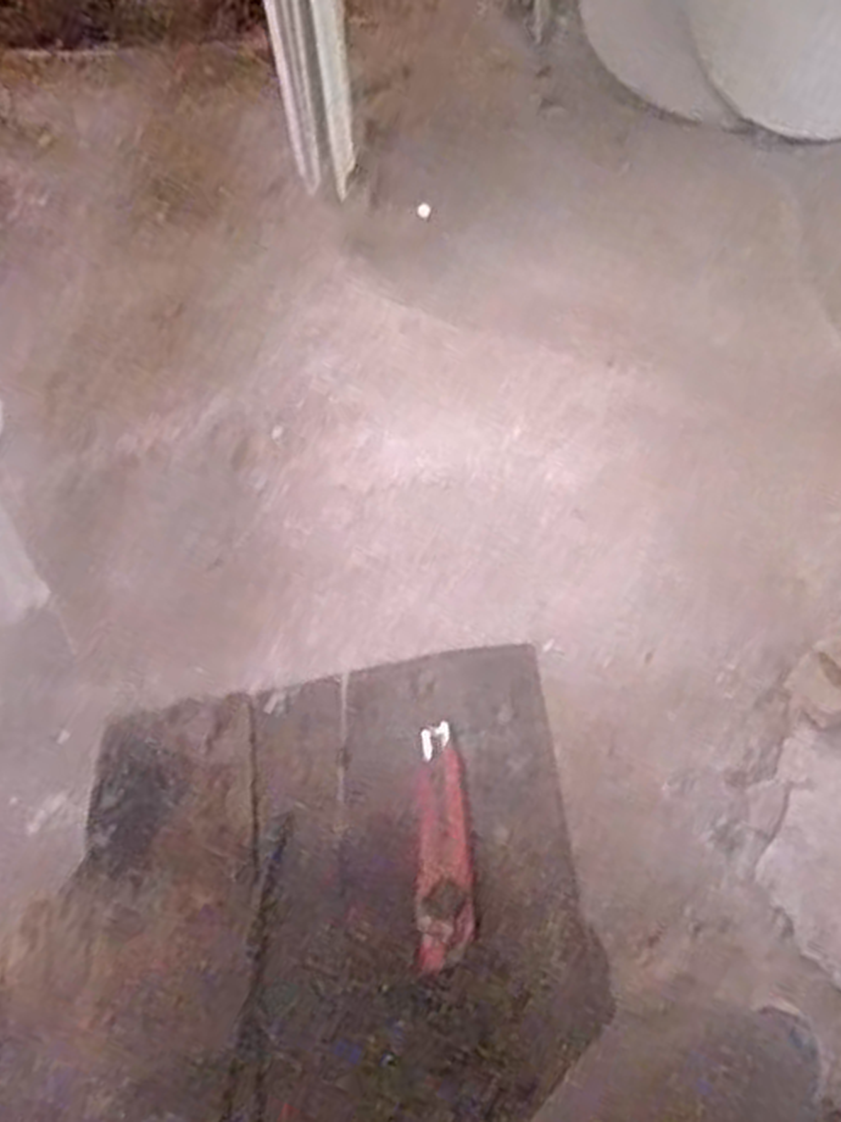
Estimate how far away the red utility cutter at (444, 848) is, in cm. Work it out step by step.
Edge pixels: (436, 726), (447, 967)
Actual size across the line of sight ≈ 14.0 cm
Apparent size = sqrt((447 - 436)^2 + (967 - 726)^2) = 241 px
Focal length ≈ 1160 px
Depth = focal length * actual size / apparent size = 1160 * 14.0 / 241 = 67.4 cm
